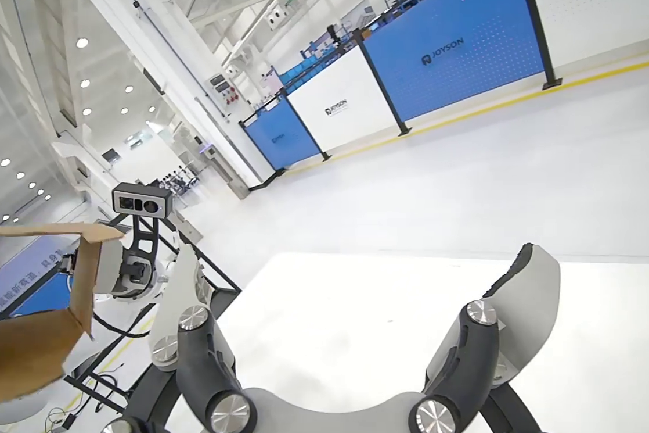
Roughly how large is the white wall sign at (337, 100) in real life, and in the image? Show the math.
Physical span ≈ 77.6 cm
Endpoints: (323, 71), (356, 138)
Span in the image = sqrt((356 - 323)^2 + (138 - 71)^2) = 75 px
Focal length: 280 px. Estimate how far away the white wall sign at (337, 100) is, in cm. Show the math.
Distance from the camera = focal length * physical span / span in the image = 280 * 77.6 / 75 = 289.7 cm
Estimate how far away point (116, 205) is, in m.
0.34
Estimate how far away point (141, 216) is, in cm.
35.0
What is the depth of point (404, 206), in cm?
200.6
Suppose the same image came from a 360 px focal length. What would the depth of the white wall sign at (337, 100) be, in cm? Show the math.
Distance from the camera = focal length * physical span / span in the image = 360 * 77.6 / 75 = 372.5 cm
